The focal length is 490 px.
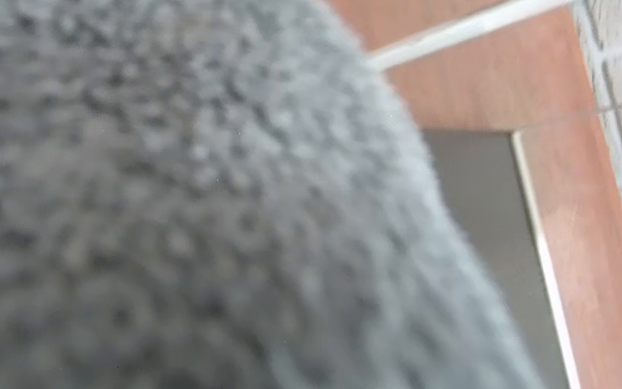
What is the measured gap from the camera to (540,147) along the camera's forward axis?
1.538 feet

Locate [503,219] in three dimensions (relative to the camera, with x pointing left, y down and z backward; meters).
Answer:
(-0.125, 0.012, -0.379)

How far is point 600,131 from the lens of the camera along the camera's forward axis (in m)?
0.656

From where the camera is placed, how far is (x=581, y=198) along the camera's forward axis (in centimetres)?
54.2

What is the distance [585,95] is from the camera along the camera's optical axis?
2.061ft

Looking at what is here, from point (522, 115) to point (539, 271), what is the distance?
11.7 centimetres

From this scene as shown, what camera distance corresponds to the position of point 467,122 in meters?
0.356

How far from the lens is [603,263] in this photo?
0.562 meters

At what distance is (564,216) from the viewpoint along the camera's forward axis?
1.610 ft

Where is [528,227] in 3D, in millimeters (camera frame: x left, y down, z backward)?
(-152, 18, -410)

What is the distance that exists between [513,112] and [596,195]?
21.7 cm

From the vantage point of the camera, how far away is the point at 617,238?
62.5cm

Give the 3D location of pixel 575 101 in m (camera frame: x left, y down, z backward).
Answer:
(-0.273, -0.099, -0.591)

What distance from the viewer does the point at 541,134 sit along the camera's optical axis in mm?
481
